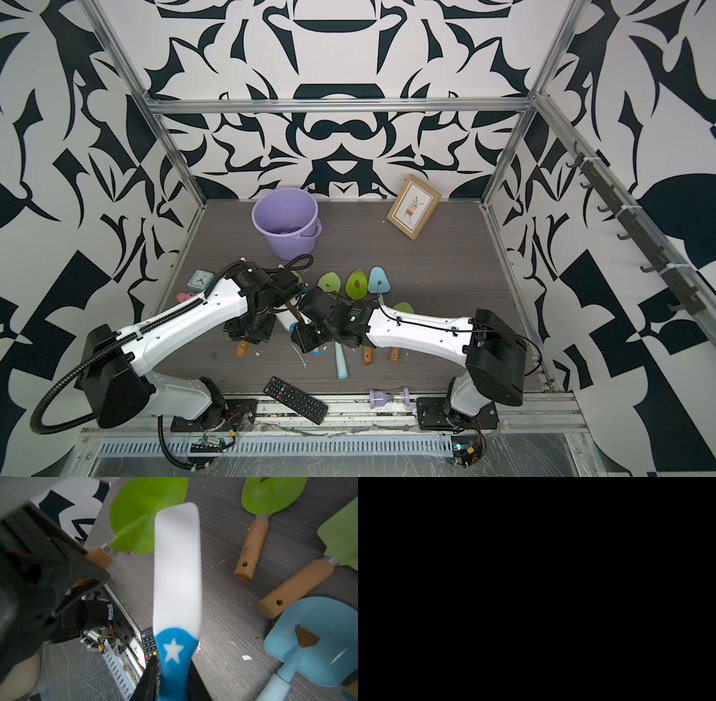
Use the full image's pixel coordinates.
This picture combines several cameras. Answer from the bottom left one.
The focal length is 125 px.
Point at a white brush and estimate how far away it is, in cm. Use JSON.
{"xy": [177, 564], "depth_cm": 8.8}
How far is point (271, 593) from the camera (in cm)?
14.8
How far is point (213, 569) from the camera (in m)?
0.21
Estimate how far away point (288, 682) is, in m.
0.15
